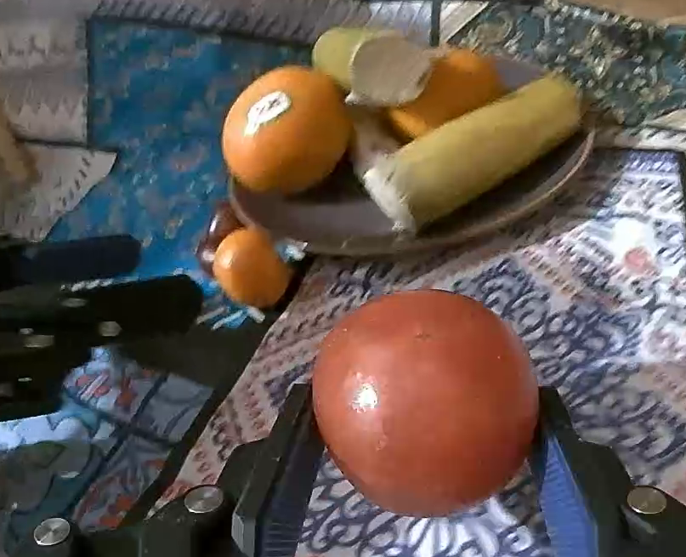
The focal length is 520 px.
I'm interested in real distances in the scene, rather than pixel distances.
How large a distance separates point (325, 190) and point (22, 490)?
201 millimetres

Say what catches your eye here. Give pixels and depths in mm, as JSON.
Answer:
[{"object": "round red tomato", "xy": [425, 400], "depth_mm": 89}, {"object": "plate", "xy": [525, 199], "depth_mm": 214}]

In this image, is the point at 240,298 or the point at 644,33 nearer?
the point at 240,298

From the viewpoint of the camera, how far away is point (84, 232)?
0.330 meters

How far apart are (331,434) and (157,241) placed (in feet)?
0.737

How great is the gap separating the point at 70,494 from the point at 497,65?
31.7cm

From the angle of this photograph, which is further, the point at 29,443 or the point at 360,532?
the point at 29,443

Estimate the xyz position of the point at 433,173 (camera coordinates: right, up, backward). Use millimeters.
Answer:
(35, 41, -202)

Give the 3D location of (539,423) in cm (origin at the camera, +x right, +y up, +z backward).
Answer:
(3.9, -3.0, -9.9)

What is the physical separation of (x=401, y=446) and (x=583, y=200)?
6.84 inches

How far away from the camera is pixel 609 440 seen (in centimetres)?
13.3

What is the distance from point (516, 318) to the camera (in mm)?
179

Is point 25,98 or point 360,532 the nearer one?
point 360,532

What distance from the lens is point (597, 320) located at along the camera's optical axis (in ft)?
0.555

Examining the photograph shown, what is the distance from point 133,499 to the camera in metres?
0.162

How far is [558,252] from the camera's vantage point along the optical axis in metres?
0.197

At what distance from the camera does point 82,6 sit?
300 millimetres

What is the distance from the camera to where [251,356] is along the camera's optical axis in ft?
0.672
